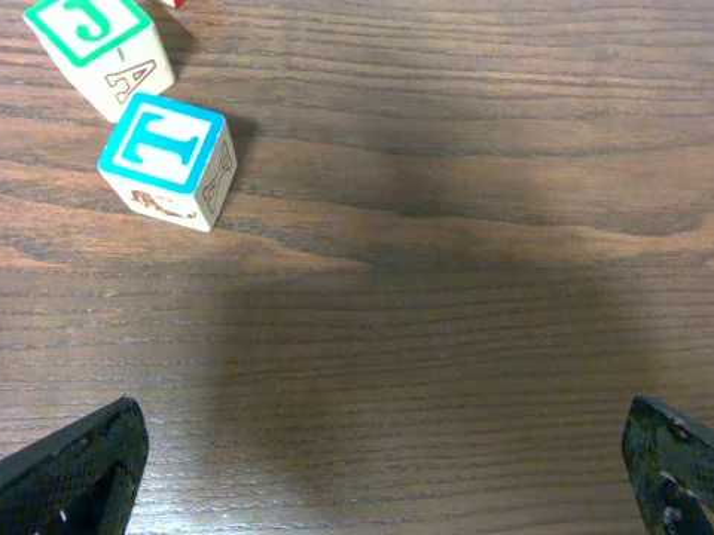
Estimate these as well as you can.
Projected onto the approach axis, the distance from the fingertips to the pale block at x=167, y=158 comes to 0.077 metres.
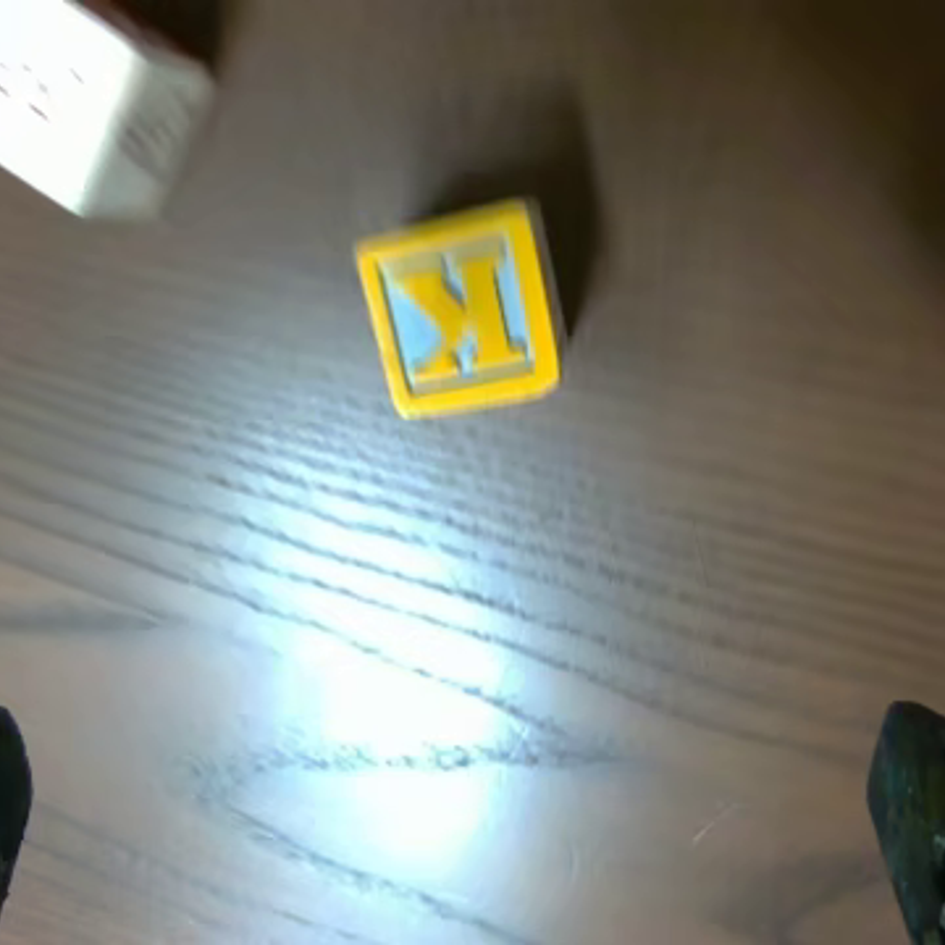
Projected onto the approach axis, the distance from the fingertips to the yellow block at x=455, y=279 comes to 0.069 metres.
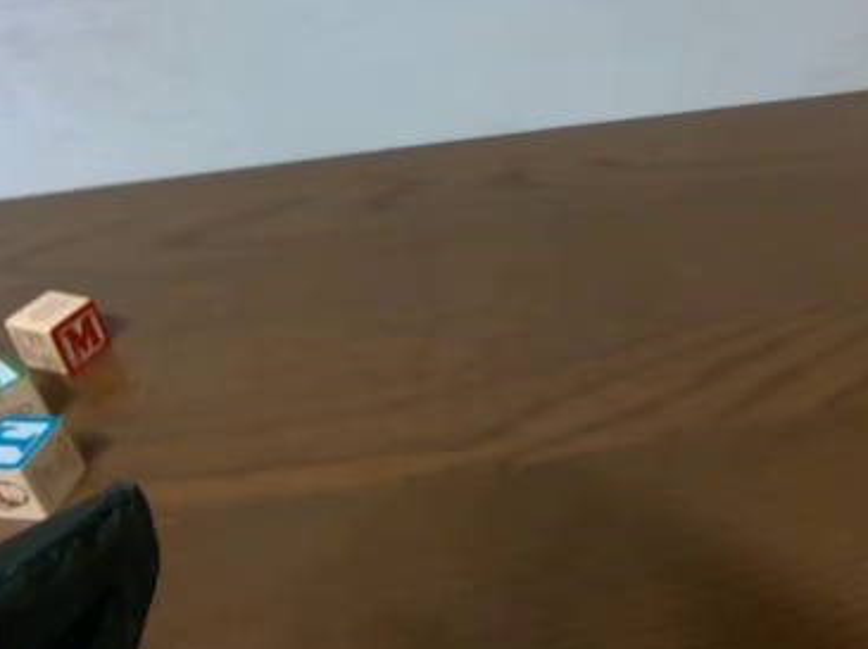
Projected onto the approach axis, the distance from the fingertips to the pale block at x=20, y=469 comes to 0.171 metres.
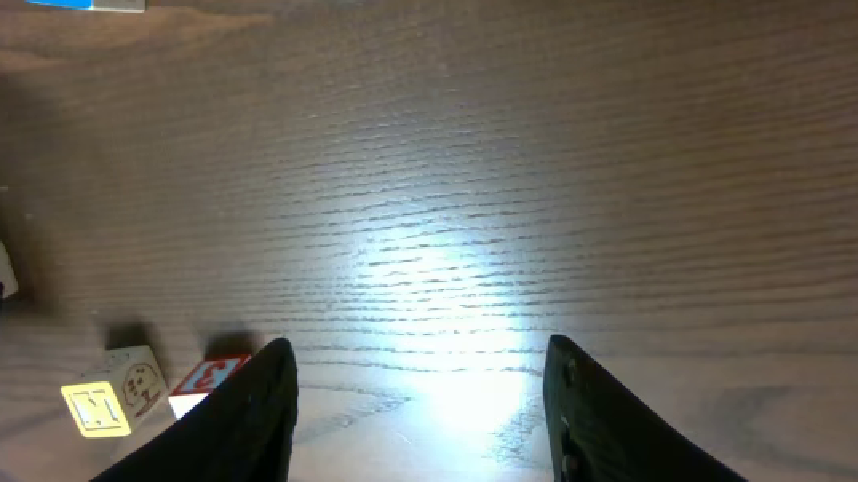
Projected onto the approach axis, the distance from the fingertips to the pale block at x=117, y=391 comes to 0.110 metres.
